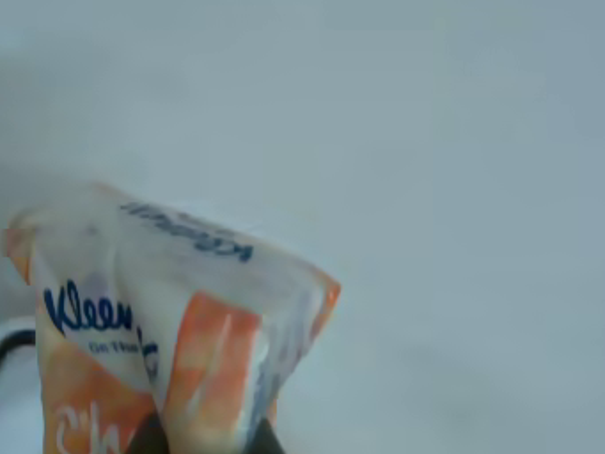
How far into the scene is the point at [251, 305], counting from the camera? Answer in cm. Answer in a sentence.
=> The image puts the point at [251, 305] at a depth of 7.4 centimeters.
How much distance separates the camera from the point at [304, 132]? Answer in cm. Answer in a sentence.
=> From where the picture was taken, the point at [304, 132] is about 20.9 centimeters away.
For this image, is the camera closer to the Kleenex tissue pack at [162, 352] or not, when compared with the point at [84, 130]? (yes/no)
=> Yes
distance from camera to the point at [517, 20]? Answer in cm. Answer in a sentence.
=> The camera sees the point at [517, 20] at a depth of 17.9 centimeters.
